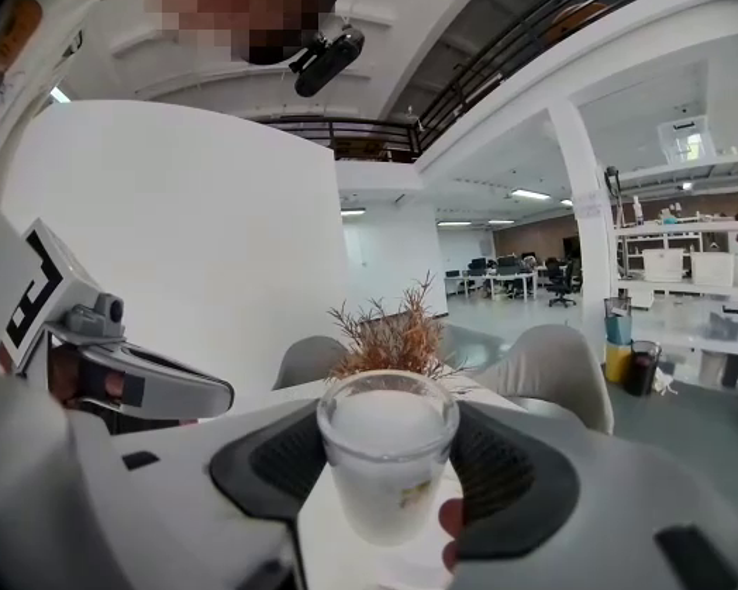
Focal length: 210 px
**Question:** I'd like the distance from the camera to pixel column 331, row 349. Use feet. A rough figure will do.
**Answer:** 3 ft

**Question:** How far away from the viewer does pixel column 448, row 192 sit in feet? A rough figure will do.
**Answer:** 12 ft

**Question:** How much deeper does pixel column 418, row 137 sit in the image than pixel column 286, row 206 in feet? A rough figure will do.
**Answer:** 7 ft

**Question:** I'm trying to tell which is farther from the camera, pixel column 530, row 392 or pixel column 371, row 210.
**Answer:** pixel column 371, row 210

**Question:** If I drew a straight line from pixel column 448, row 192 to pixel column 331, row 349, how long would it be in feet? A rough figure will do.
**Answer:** 13 ft

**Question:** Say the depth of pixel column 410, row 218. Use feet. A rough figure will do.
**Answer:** 15 ft

